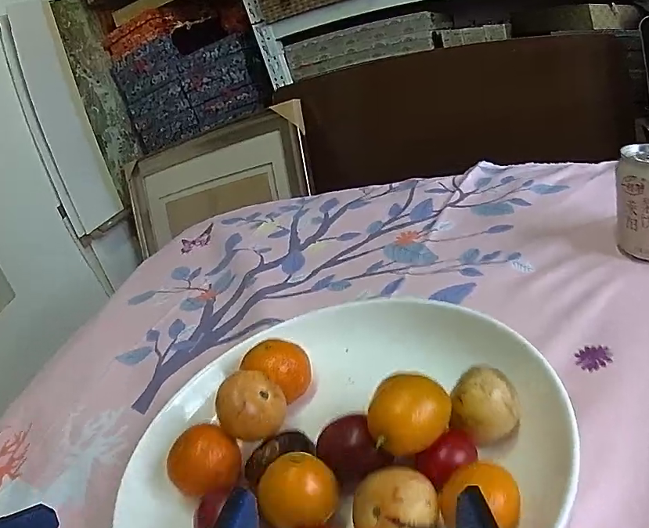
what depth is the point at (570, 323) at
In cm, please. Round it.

Maybe 31 cm.

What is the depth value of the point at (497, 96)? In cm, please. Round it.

About 105 cm from the camera.

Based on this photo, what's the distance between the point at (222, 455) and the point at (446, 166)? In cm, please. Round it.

About 105 cm, straight-line.

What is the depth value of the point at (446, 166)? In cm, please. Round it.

Approximately 117 cm.

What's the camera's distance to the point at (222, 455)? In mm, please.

Roughly 246 mm.

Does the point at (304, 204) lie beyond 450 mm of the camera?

Yes

